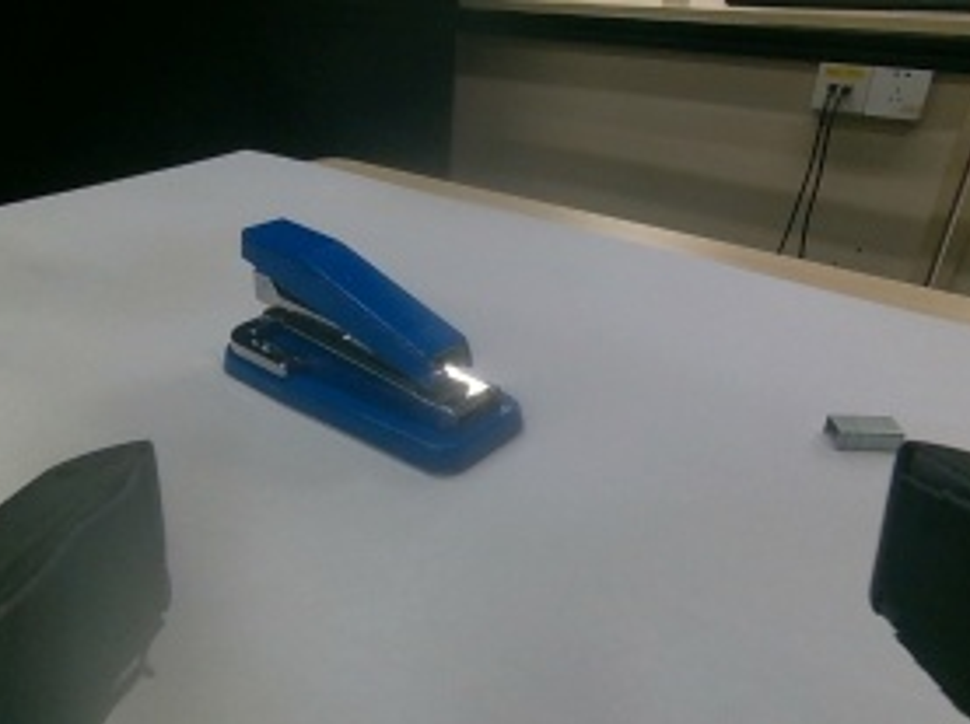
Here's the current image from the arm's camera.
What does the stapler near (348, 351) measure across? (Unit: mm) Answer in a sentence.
I'd put it at 57 mm.
